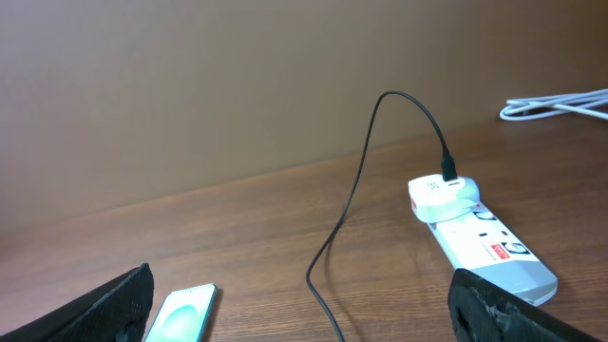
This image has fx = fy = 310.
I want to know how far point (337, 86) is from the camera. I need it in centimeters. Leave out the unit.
57.1
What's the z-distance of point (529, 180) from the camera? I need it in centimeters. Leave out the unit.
39.7
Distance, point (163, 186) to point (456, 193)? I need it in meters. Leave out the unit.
0.597
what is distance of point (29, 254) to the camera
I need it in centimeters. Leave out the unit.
62.2
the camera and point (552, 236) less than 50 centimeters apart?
yes
